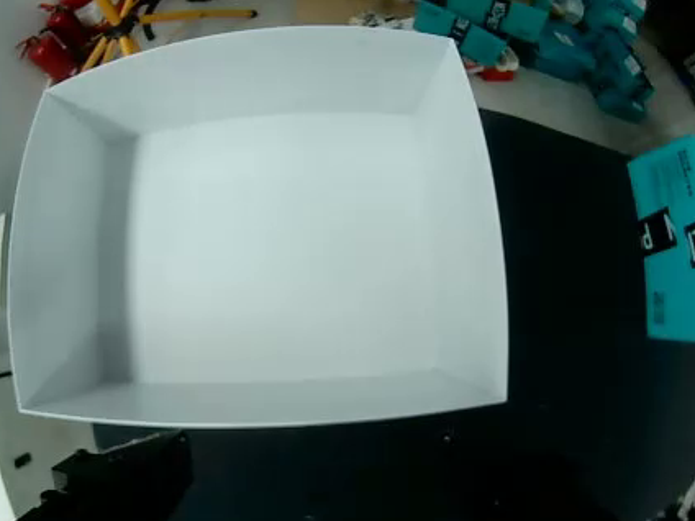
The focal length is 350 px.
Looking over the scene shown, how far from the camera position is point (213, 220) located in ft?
1.123

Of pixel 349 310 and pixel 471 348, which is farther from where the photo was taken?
pixel 349 310

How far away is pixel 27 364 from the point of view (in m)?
0.185

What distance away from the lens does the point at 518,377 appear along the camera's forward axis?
352 mm

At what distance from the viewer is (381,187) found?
366mm

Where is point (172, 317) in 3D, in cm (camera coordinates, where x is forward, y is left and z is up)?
(32.3, 18.0, -5.4)

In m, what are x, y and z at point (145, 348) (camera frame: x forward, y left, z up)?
(0.314, 0.214, -0.087)

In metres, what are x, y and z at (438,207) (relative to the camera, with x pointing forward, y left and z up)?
(0.335, -0.090, 0.054)

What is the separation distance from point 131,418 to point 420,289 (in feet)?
0.952

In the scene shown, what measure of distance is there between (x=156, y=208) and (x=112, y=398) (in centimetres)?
20.7

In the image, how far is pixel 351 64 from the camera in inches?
11.33

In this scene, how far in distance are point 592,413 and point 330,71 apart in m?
0.521

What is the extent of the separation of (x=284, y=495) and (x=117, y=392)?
8.21 inches

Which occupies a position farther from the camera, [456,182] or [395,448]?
[395,448]

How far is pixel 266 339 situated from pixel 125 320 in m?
0.161

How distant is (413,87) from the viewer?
0.327 metres

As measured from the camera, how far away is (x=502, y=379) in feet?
0.686

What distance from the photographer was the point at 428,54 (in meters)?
0.269

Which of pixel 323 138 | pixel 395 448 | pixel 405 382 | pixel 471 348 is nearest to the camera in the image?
pixel 471 348

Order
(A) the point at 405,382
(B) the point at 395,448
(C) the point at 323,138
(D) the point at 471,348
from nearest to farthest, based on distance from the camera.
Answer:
(D) the point at 471,348, (A) the point at 405,382, (B) the point at 395,448, (C) the point at 323,138

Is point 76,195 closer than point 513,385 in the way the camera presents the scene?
Yes

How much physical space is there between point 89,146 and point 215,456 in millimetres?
379

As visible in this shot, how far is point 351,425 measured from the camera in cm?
32.5
